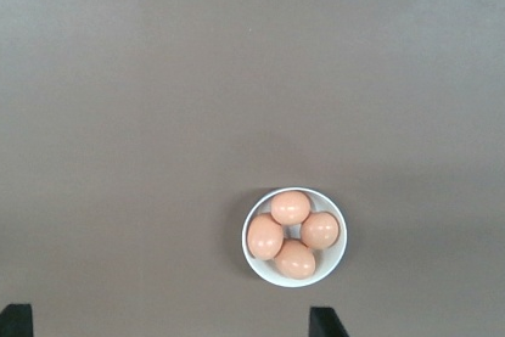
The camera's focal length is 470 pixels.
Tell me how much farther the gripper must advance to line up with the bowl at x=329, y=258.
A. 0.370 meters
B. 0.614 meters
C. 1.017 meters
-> A. 0.370 meters
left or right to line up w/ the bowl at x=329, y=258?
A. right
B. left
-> A. right
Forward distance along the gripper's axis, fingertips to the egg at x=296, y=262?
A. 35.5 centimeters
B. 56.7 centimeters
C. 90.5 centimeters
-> A. 35.5 centimeters
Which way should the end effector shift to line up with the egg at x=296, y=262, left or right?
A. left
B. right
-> B. right
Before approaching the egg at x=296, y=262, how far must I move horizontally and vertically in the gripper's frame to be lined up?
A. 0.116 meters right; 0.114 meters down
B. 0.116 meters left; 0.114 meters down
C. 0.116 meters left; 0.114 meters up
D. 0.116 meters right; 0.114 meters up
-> A. 0.116 meters right; 0.114 meters down
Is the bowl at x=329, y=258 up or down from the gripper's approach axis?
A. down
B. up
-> A. down
